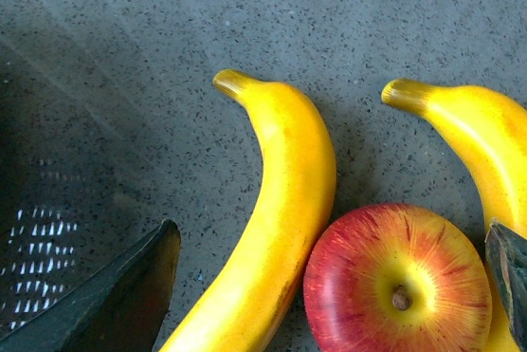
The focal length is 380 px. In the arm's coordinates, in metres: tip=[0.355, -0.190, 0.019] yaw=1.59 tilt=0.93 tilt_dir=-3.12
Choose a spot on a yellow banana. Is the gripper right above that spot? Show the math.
Yellow banana: pixel (225, 333)
Going straight down, the gripper lands at: (313, 259)
Error right in the picture: about -0.035 m
Error up in the picture: about -0.028 m
Picture right, in the arm's axes = (cos(yaw), sin(yaw)) = (cos(1.59), sin(1.59)) = (-0.019, 1.000)
Picture up, in the arm's axes = (-sin(yaw), cos(yaw)) = (-1.000, -0.019)
Move = error right * picture right + error up * picture up = -0.035 * (-0.019, 1.000) + (-0.028) * (-1.000, -0.019) = (0.029, -0.034) m
New position = tip + move = (0.355, -0.190) + (0.029, -0.034) = (0.384, -0.224) m
Length of the move = sqrt(0.029^2 + (-0.034)^2) = 0.045 m
Lined up (within 0.02 m)? 0.045 >= 0.02, so no
